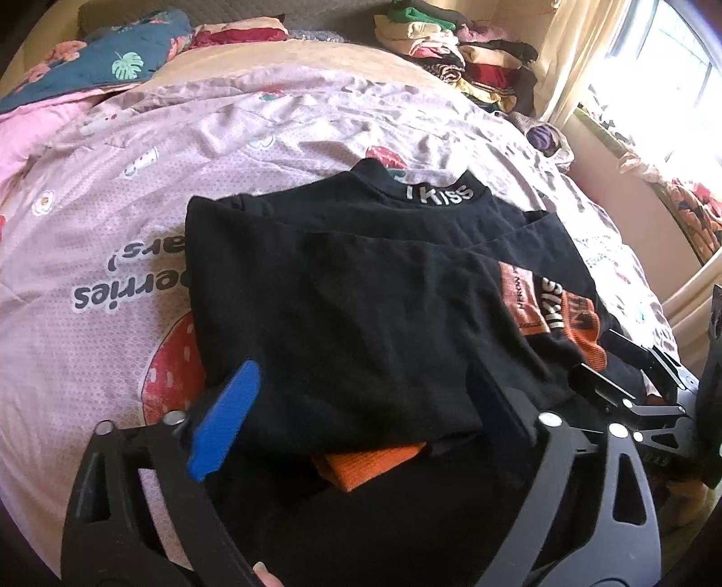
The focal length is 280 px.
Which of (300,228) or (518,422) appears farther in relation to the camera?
(300,228)

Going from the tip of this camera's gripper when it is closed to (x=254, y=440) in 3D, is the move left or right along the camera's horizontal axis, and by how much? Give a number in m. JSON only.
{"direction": "left", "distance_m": 0.047}

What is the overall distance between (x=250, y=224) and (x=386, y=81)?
526 millimetres

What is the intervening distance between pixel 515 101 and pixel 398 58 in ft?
2.901

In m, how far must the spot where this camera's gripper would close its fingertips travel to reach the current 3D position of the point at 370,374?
0.010

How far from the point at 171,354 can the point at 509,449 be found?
0.171m

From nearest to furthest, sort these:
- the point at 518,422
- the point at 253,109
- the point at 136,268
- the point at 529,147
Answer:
the point at 518,422, the point at 136,268, the point at 253,109, the point at 529,147

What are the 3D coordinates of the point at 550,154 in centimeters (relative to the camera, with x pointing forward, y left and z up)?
(115.2, -106.3, 74.5)

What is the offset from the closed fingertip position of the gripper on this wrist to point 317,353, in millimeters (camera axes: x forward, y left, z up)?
(5, 21, 2)

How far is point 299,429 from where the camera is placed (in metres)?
0.107

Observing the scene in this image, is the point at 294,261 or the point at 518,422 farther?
the point at 294,261

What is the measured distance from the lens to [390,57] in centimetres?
98.9

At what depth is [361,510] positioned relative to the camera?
103 mm

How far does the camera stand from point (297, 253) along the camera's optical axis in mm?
177

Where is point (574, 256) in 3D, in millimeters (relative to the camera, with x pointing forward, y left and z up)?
(261, -258, 38)

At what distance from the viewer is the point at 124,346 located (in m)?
0.124

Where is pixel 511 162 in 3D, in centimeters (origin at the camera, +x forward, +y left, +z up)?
(41.0, -27.2, 22.5)

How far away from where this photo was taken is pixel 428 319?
0.546ft

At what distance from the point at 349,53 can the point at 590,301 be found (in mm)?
1246

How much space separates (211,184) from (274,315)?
0.501 feet

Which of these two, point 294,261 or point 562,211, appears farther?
point 562,211

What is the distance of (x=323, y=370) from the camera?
130 mm

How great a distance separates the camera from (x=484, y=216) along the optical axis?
0.859 feet

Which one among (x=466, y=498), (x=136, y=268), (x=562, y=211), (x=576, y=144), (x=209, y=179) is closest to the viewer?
(x=466, y=498)

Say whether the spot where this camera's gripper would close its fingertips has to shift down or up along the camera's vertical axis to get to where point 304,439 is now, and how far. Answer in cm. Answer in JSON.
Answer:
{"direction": "down", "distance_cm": 3.1}

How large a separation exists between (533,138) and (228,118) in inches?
60.99

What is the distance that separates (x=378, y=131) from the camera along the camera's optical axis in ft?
1.136
